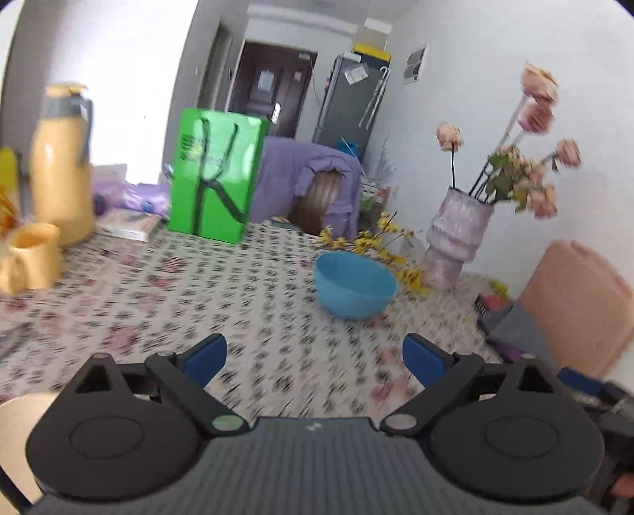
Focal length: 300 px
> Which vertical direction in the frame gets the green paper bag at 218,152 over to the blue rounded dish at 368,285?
down
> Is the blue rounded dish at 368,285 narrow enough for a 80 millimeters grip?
no
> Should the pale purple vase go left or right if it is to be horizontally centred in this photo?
left
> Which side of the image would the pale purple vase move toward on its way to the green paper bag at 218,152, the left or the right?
left
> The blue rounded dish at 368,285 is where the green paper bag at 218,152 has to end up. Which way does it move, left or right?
right
